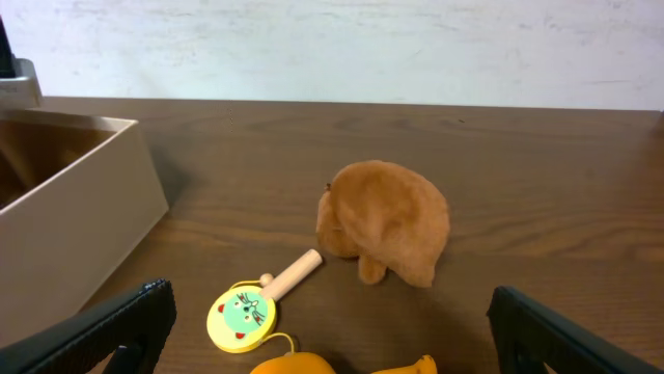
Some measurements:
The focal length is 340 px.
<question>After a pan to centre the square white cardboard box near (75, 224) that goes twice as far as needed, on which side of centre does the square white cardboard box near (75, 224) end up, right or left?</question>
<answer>Right.</answer>
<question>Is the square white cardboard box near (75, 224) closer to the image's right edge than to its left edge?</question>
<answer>No.</answer>
